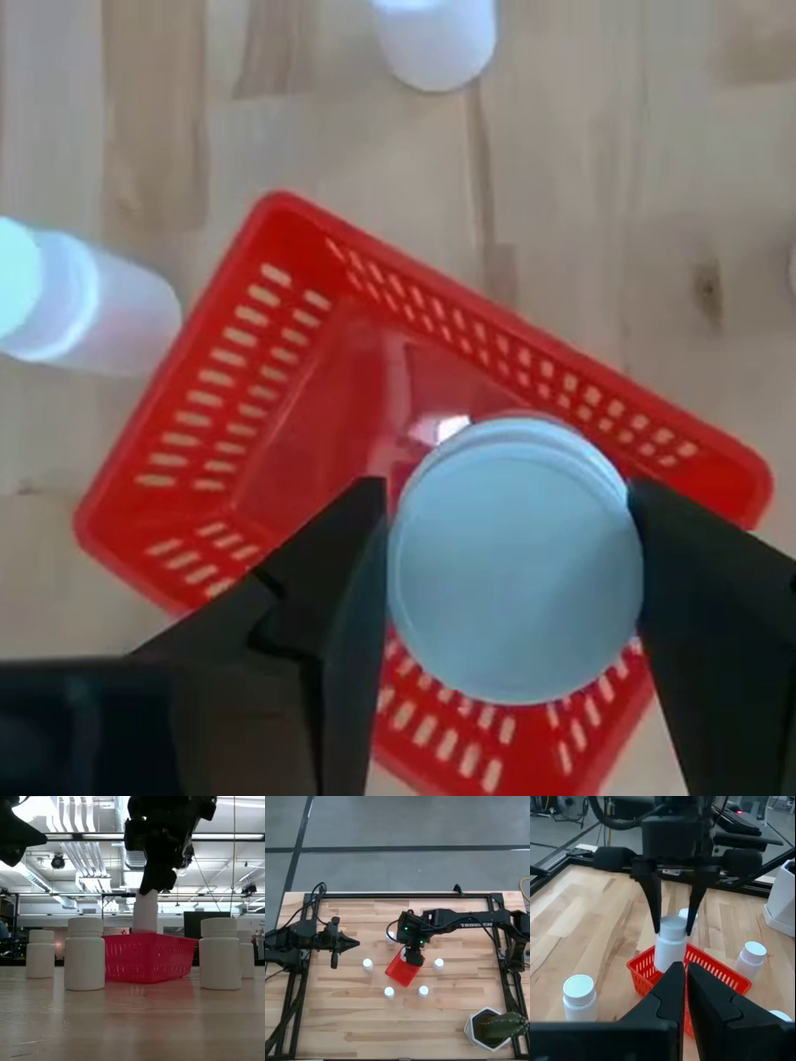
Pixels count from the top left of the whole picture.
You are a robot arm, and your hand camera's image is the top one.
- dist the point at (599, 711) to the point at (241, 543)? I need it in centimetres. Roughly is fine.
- 12cm
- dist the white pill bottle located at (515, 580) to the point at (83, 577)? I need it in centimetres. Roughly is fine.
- 22cm
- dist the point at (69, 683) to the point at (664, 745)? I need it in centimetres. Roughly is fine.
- 23cm
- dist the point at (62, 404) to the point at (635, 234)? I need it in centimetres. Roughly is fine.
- 21cm
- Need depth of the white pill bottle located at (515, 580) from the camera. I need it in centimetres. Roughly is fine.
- 9cm
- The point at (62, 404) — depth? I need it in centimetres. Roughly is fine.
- 27cm
